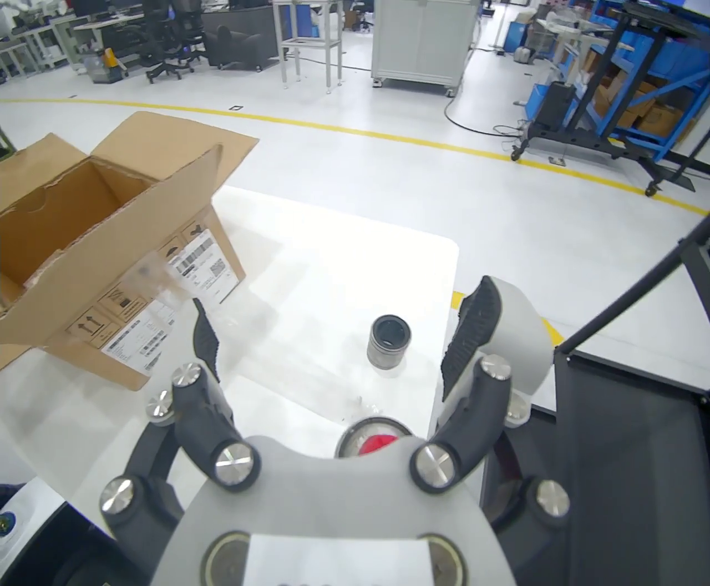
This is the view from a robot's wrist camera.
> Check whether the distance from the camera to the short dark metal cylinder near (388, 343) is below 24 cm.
no
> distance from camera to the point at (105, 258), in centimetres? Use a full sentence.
The point at (105, 258) lies at roughly 22.1 cm from the camera.
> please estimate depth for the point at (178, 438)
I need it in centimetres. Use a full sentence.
The z-distance from the camera to the point at (178, 438) is 6.7 cm.
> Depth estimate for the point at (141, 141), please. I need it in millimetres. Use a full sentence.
Seen from the camera, the point at (141, 141) lies at a depth of 407 mm.
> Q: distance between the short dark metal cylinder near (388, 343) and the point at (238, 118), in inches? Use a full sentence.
The point at (238, 118) lies at a distance from the short dark metal cylinder near (388, 343) of about 118.6 in.
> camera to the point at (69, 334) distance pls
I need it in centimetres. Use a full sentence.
From where the picture was taken, the point at (69, 334) is about 24.6 cm away.
